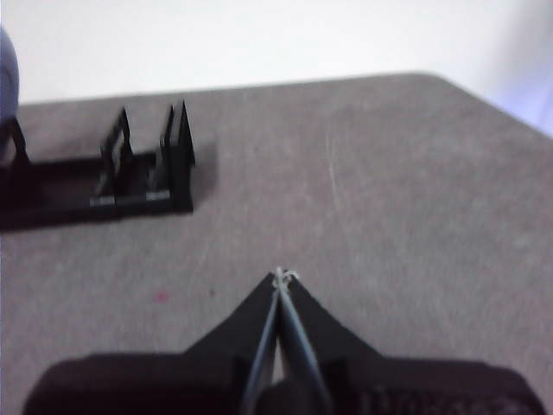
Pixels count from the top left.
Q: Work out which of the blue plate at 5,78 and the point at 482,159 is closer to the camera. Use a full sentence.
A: In the comparison between the blue plate at 5,78 and the point at 482,159, the closer to the camera is the blue plate at 5,78.
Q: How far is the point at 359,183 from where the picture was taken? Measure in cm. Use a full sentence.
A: Relative to the camera, the point at 359,183 sits at a depth of 41.9 cm.
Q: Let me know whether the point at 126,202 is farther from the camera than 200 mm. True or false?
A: true
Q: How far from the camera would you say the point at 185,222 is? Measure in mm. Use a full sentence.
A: The point at 185,222 sits 370 mm from the camera.
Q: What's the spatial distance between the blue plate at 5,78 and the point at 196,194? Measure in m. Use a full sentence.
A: distance from the blue plate at 5,78 to the point at 196,194 is roughly 0.215 m
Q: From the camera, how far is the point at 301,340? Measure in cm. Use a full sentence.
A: The camera is separated from the point at 301,340 by 9.0 cm.
